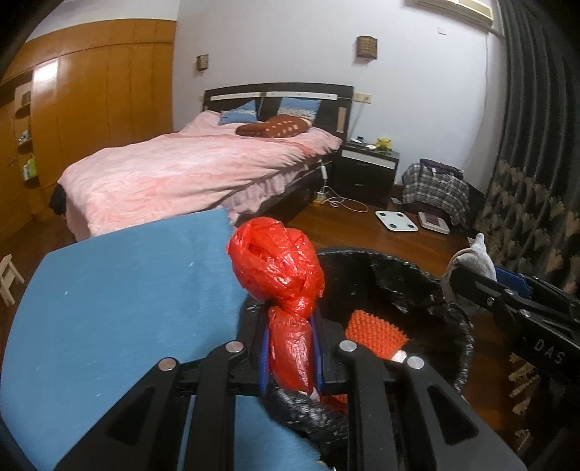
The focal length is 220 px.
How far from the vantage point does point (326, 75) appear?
1.678 metres

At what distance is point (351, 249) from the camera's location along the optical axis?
0.409 m

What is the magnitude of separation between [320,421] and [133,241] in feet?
1.642

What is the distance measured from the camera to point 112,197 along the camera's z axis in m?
0.552

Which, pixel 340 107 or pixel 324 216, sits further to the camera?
pixel 340 107

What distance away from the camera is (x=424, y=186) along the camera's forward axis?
1584 millimetres

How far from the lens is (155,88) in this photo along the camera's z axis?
7.337ft

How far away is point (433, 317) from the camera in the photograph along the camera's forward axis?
296 millimetres

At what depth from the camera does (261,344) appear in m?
0.081

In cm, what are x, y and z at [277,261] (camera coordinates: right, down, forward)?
(-0.6, 0.7, 10.2)

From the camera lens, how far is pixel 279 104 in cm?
192.8

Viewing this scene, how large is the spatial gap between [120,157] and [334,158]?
1685mm

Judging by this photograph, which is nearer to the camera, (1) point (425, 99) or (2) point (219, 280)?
(2) point (219, 280)

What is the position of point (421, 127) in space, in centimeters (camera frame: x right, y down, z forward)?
(120.0, -109.0, 154.9)

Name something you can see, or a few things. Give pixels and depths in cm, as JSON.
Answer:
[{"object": "blue bench", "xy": [120, 282], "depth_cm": 31.8}, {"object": "knotted red plastic bag", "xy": [277, 264], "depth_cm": 10.1}]

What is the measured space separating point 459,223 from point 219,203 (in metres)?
1.936

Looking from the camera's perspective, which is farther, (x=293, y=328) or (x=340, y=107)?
(x=340, y=107)

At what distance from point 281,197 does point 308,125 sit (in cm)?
92.9
